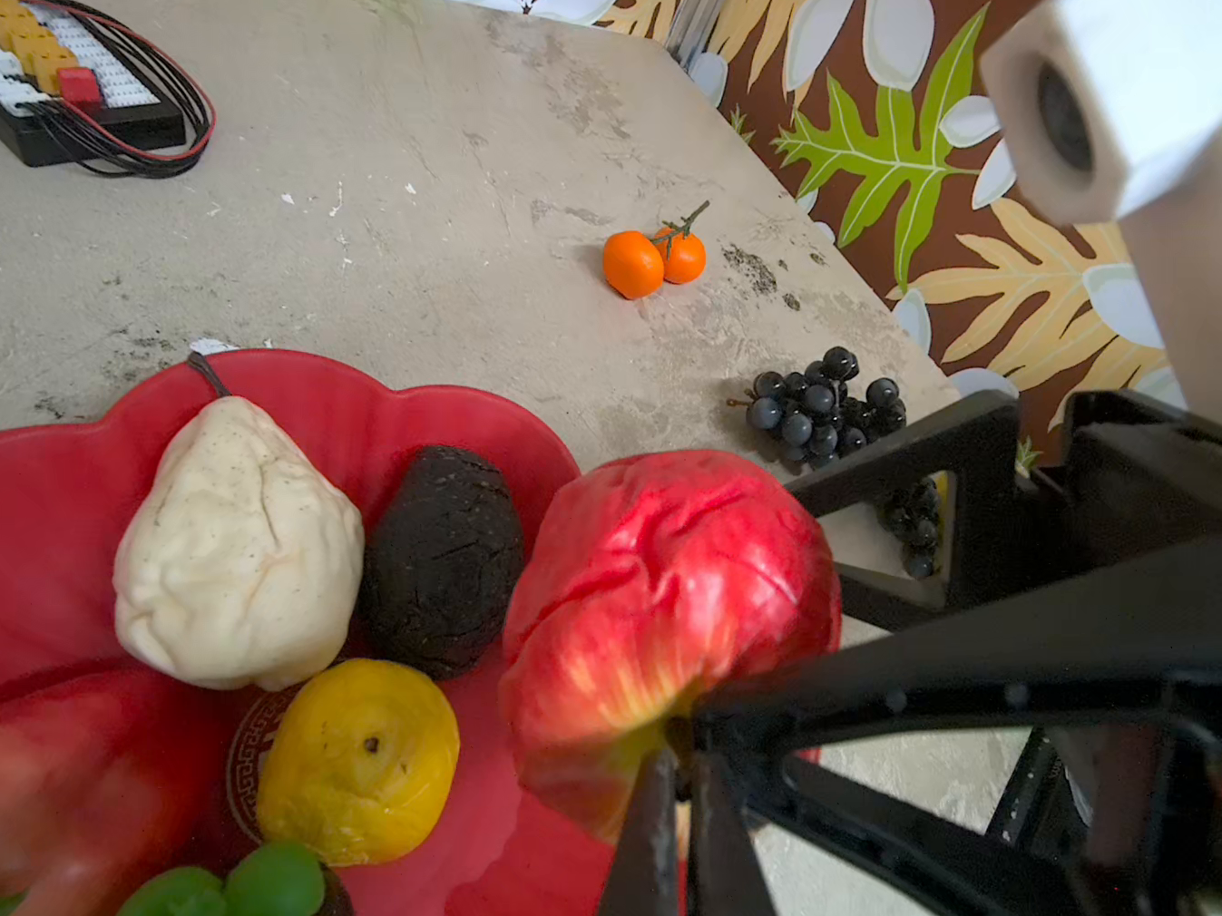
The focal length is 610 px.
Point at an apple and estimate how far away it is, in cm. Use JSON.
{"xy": [680, 586], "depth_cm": 10.3}
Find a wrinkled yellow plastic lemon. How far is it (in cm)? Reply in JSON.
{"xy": [366, 741], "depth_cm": 17.5}
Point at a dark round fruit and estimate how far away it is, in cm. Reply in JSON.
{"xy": [766, 413], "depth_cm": 37.7}
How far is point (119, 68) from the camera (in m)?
0.310
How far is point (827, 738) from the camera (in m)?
0.090
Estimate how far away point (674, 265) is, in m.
0.445
